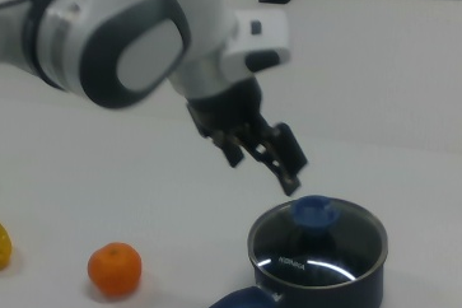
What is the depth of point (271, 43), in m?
0.718
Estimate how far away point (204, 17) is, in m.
0.699
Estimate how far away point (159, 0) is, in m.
0.655
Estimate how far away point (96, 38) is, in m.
0.638
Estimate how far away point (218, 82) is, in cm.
73.9
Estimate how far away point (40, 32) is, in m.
0.684
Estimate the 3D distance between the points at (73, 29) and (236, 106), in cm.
19.9
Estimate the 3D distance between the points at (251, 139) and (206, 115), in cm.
5.9
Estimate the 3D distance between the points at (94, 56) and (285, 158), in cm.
24.9
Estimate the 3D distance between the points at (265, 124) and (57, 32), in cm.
24.8
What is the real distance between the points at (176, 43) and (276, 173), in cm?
21.7
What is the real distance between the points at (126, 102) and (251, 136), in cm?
17.6
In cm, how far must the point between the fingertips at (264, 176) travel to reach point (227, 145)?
5.5
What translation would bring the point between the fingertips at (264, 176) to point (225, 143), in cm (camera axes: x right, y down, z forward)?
-4.3, -3.8, 0.9
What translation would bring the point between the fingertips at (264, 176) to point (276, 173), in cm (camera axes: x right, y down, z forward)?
0.4, -0.4, -6.9
